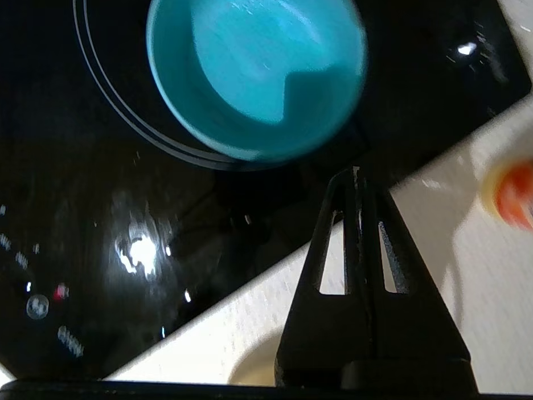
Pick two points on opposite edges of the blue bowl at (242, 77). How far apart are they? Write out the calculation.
Actual size: about 11.3 cm
Edges: (154, 77), (365, 77)
Size in the image = 365 - 154 = 211 px
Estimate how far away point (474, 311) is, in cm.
31.8
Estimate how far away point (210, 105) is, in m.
0.23
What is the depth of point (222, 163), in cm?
25.1
